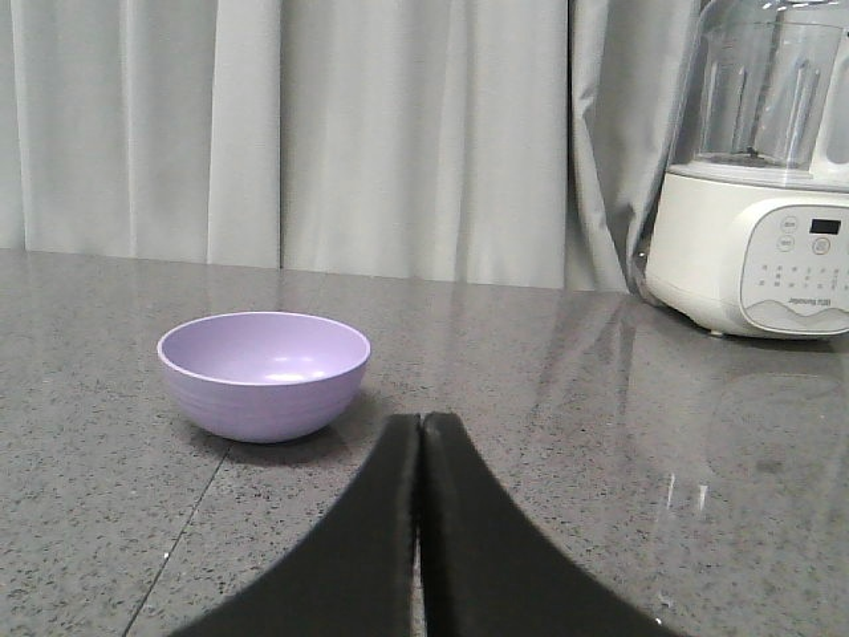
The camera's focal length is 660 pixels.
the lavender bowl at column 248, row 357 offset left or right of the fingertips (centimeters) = 12.5 to the left
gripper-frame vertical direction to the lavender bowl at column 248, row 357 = down
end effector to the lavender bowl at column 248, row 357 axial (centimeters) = 33.6
